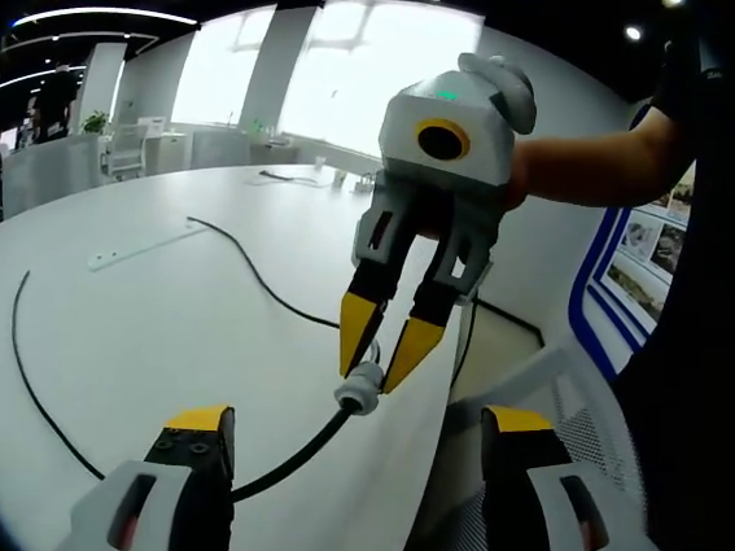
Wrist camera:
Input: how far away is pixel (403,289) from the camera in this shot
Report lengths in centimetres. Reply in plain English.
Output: Estimated at 57.5 centimetres.
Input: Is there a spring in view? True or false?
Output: false
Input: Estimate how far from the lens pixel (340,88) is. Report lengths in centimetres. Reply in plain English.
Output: Pixel (340,88) sits about 237.6 centimetres away.
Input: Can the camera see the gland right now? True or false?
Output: true
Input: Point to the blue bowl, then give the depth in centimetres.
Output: I don't see any blue bowl in this image.
